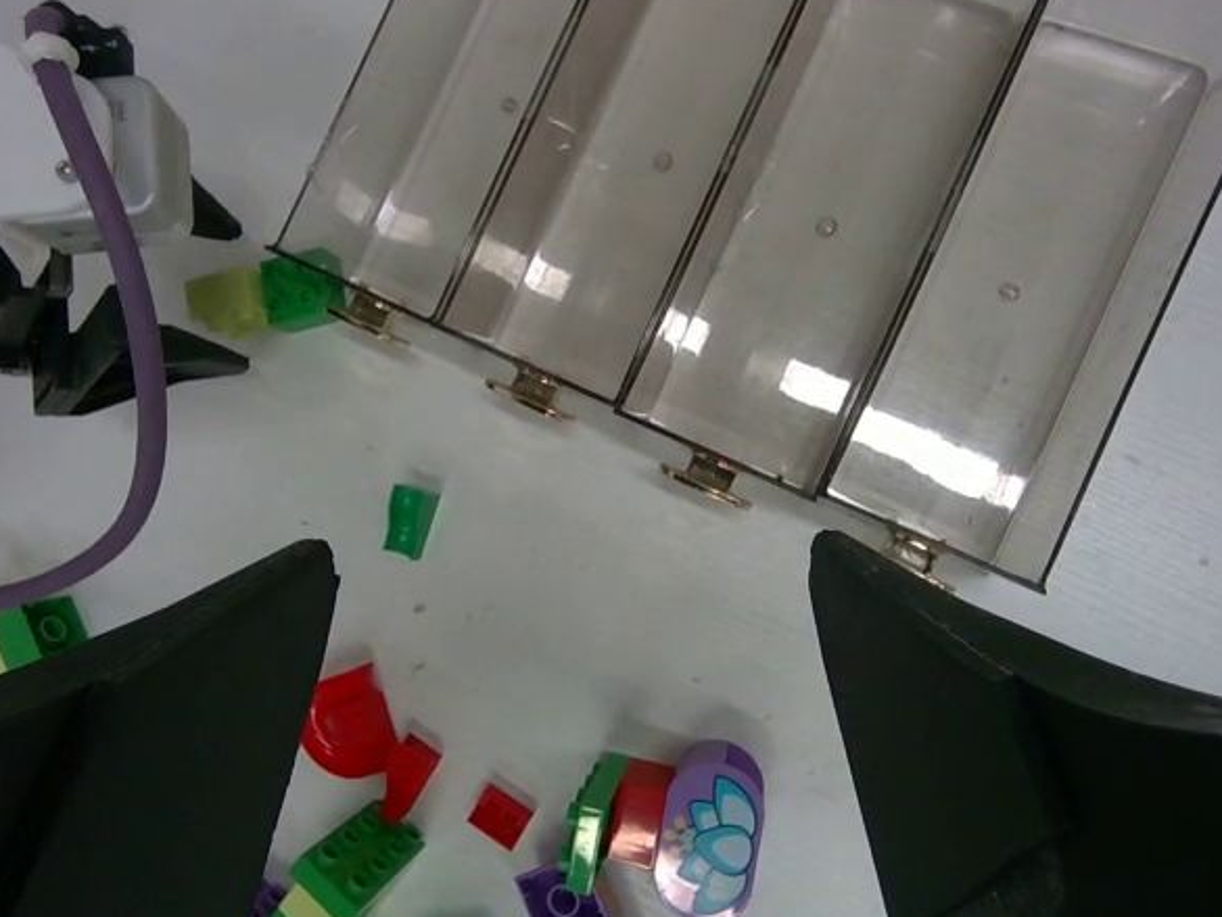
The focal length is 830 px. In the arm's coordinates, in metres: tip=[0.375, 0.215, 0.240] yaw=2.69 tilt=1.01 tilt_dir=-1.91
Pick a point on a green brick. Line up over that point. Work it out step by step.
Green brick: at (366, 853)
Going straight down, the gripper lands at: (683, 552)
Offset right in the image ≈ -0.133 m
Offset up in the image ≈ -0.123 m
Image right, in the arm's axes = (cos(yaw), sin(yaw)) = (cos(2.69), sin(2.69)) = (-0.900, 0.436)
Image up, in the arm's axes = (-sin(yaw), cos(yaw)) = (-0.436, -0.900)
Move = offset right × image right + offset up × image up = -0.133 × (-0.900, 0.436) + (-0.123) × (-0.436, -0.900) = (0.173, 0.053) m
Goal = tip + move = (0.375, 0.215) + (0.173, 0.053) = (0.548, 0.268) m
Distance to move = √(0.173² + 0.053²) = 0.181 m
Already lined up (within 0.02 m)? 0.181 ≥ 0.02, so no
